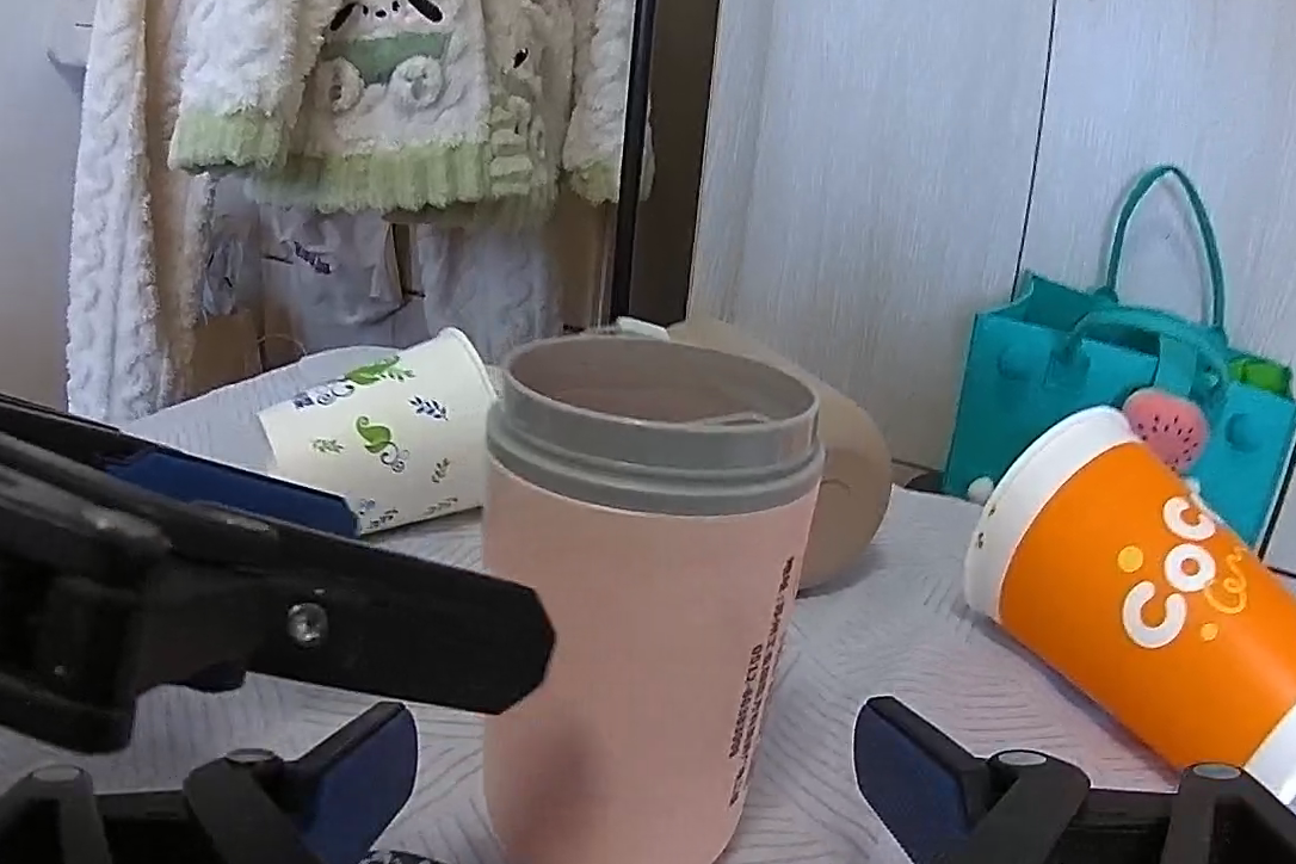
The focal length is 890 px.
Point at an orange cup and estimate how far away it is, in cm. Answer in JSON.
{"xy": [1094, 557], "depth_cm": 25.2}
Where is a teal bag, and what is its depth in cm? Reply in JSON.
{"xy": [1054, 353], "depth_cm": 65.7}
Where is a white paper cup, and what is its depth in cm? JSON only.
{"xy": [397, 434], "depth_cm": 30.1}
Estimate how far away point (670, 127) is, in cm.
112.0
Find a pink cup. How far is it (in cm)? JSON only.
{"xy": [649, 471], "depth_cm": 13.8}
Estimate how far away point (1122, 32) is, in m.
0.685
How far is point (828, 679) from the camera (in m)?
0.275
